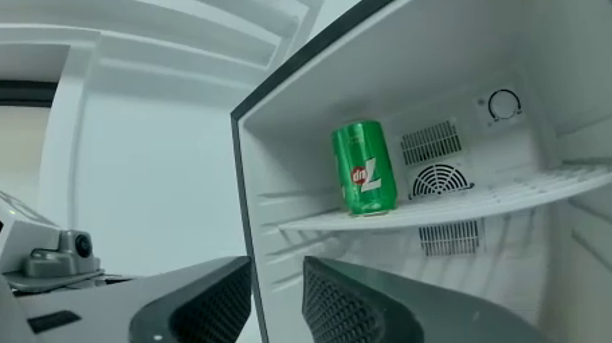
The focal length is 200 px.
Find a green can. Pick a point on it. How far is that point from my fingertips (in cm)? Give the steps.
Where the fingertips would meet: pixel (265, 255), depth ≈ 10.7 cm
Green can: pixel (365, 173), depth ≈ 21.5 cm
Ahead = object depth - fingertip depth = 21.5 - 10.7 = 10.8 cm
Right of the fingertips ≈ 10.5 cm
Down from the fingertips ≈ -3.8 cm
Distance = √(ahead² + right² + down²) = √(10.8² + 10.5² + (-3.8)²) = 15.5 cm
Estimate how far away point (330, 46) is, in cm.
16.3
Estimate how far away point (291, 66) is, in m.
0.200
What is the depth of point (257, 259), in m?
0.249
